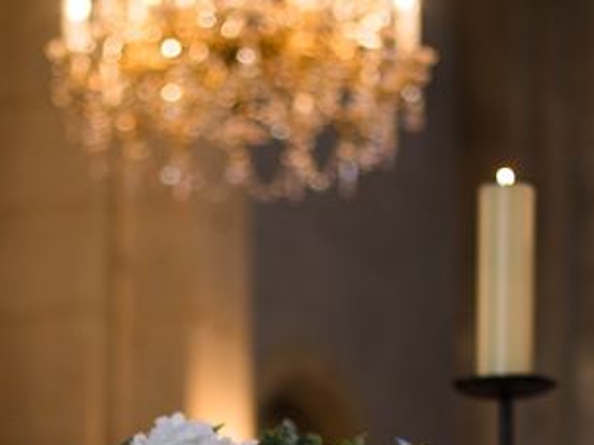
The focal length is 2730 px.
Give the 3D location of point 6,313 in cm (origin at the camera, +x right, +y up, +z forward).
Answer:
(-108, -34, 1009)

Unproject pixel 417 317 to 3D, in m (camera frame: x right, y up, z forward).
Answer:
(0.55, -0.43, 12.46)

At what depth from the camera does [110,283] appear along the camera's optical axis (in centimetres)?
1000

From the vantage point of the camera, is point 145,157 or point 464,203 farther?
point 464,203

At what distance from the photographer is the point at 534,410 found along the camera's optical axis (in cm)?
1310

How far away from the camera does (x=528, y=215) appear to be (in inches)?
166

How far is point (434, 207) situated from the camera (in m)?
13.0

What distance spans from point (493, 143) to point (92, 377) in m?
3.97

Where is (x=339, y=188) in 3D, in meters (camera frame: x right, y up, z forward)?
(0.18, 0.14, 11.50)

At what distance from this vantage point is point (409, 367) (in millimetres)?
12307

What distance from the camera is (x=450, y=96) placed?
13.4 m

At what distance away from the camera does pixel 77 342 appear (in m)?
9.94

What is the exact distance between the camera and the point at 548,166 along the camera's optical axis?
528 inches

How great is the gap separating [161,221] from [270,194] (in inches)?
27.8

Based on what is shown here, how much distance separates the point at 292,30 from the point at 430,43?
3746 millimetres

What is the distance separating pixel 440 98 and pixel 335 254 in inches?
81.6

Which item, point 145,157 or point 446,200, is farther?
point 446,200

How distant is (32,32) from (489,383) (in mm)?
6451

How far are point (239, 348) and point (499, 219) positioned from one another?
6069 millimetres

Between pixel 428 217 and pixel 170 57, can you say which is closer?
pixel 170 57

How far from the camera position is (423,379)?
12.5 metres
